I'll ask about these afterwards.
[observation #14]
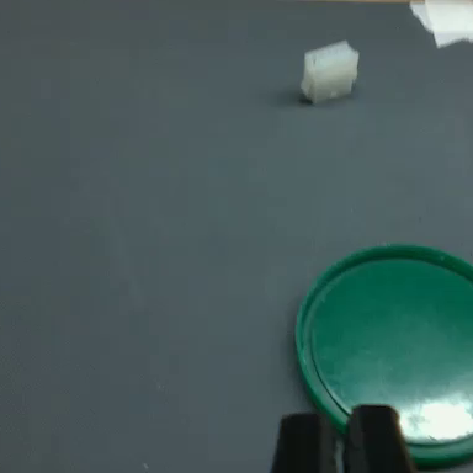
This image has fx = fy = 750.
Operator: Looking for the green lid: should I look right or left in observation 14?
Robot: right
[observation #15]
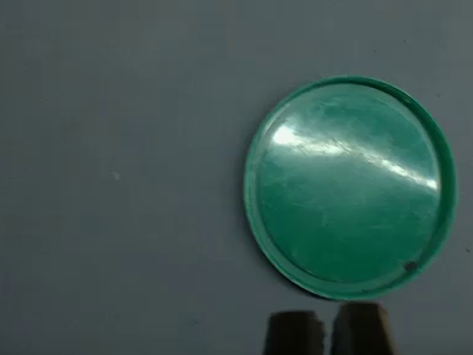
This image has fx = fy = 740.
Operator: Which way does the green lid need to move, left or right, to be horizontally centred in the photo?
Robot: left
